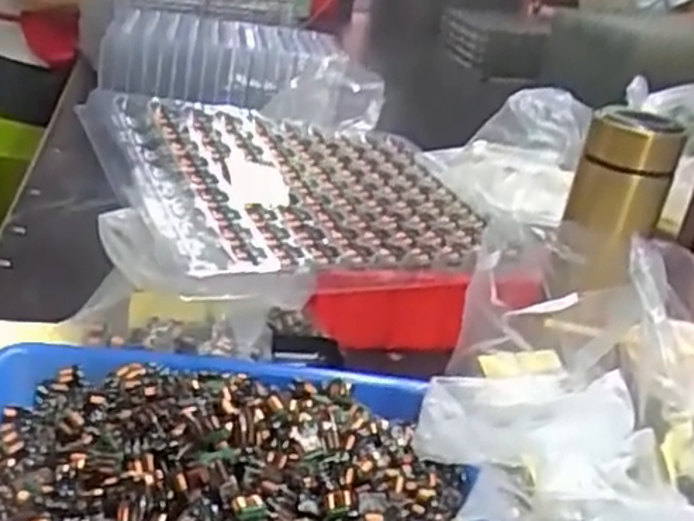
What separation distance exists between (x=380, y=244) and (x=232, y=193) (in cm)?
12.1

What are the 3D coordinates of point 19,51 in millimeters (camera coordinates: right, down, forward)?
(-681, -435, 1790)

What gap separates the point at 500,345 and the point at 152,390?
0.234m

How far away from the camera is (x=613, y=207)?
626 mm

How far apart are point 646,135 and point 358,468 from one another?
30.1cm

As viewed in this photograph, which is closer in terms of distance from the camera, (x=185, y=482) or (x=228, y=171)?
(x=185, y=482)

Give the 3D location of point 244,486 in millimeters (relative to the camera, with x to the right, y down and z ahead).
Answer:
(-55, 121, 457)

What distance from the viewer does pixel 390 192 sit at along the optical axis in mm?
773

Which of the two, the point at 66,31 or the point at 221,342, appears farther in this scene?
the point at 66,31

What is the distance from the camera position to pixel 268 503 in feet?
1.473

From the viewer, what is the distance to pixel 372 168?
0.805 metres

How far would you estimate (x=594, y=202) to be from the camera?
0.630m

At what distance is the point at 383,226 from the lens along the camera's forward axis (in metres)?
0.712

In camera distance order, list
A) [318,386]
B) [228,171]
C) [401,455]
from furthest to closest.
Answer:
[228,171] → [318,386] → [401,455]

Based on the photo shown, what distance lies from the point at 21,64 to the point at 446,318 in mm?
1415

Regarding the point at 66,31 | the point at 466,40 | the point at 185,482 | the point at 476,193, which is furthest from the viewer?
the point at 466,40

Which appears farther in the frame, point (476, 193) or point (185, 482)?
point (476, 193)

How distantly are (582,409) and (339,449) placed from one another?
5.43 inches

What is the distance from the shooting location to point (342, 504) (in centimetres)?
46.8

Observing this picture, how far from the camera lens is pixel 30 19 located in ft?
5.861

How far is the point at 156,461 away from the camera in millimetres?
466

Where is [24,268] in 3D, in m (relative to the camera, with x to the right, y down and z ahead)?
(-0.293, 0.006, 0.772)

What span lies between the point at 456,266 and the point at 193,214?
0.693ft
